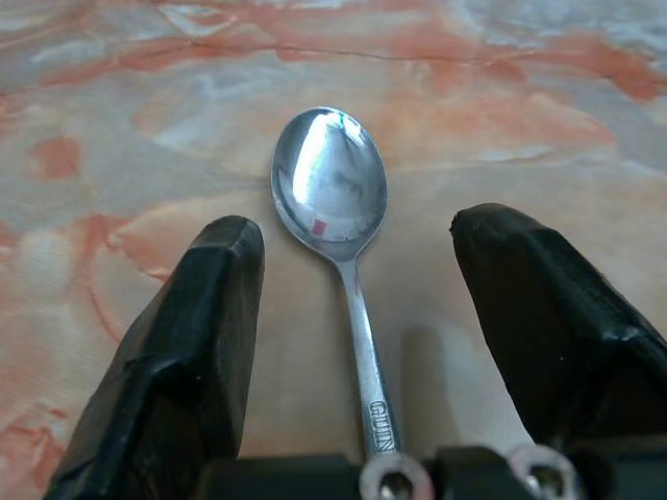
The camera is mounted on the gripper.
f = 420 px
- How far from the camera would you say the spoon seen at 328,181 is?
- Roughly 138 millimetres.
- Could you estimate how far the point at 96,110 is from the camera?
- Roughly 188 millimetres.
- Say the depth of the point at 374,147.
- Roughly 152 millimetres.
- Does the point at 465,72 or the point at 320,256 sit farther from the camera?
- The point at 465,72.
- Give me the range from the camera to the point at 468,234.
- Roughly 97 millimetres.
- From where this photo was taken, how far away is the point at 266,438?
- Roughly 105 millimetres.
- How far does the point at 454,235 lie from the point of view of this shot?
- Roughly 107 millimetres.
